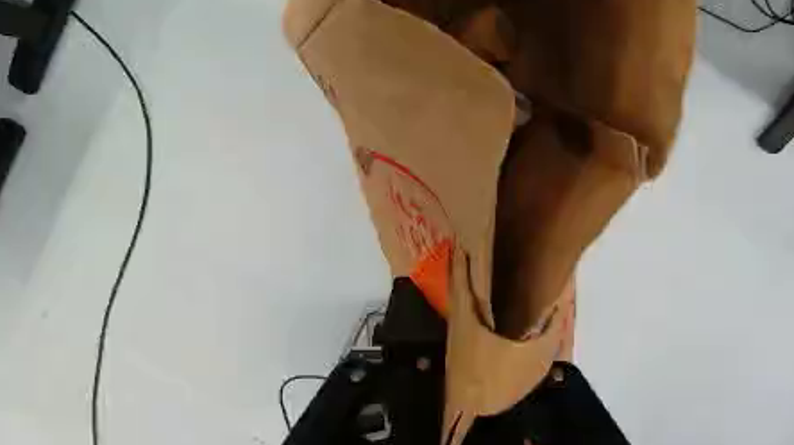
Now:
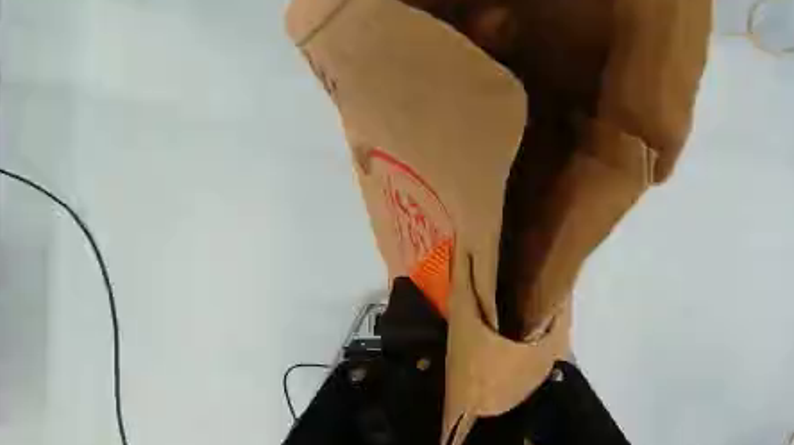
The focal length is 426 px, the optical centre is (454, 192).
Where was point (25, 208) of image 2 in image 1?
[88, 72]
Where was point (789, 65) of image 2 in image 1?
out of view
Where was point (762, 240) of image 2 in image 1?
[791, 344]
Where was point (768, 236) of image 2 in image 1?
out of view
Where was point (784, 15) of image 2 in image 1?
out of view
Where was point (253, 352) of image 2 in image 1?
[270, 295]
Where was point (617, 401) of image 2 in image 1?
out of view
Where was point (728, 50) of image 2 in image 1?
out of view
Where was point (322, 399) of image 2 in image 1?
on the gripper
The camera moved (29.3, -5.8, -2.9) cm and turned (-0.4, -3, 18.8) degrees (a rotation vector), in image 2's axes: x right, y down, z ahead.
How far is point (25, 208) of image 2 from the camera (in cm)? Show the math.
In image 1: (88, 72)
Lens distortion: too large to triangulate
Depth: about 134.6 cm
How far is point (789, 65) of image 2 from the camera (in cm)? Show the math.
In image 1: out of view, so can't triangulate
Depth: about 126.0 cm
